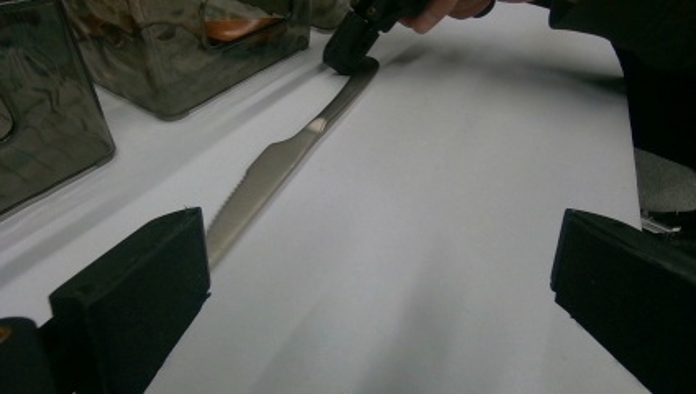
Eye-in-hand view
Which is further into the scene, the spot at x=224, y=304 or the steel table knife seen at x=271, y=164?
steel table knife seen at x=271, y=164
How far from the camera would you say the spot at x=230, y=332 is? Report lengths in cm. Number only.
13.1
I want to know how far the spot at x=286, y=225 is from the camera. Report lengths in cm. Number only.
16.9
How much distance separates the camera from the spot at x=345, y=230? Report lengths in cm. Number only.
17.2
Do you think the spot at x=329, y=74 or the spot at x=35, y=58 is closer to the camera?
spot at x=35, y=58
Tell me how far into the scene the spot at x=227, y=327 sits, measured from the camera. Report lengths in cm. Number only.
13.2
